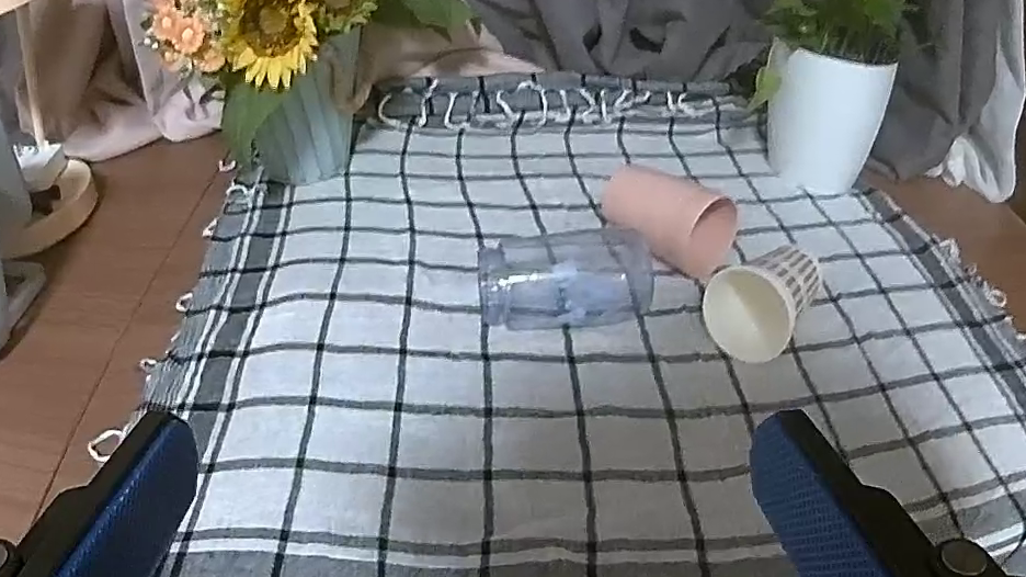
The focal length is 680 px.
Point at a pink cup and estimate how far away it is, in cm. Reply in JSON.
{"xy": [685, 219], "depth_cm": 51.4}
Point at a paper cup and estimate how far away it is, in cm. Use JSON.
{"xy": [752, 304], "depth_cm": 44.7}
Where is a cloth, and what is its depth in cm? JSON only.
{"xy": [435, 507], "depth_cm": 37.0}
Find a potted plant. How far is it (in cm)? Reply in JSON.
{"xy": [824, 81], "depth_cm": 58.6}
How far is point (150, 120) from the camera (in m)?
0.806
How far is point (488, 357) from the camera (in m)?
0.479
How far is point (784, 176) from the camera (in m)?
0.685
